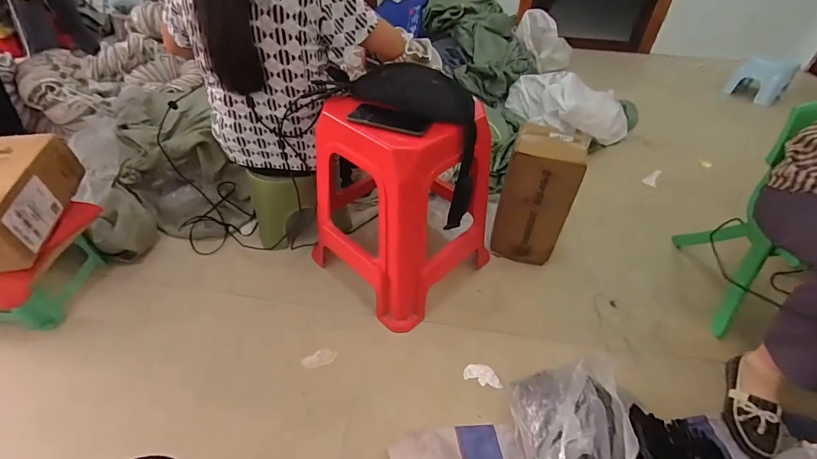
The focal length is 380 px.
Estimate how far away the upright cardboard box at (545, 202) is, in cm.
108.4
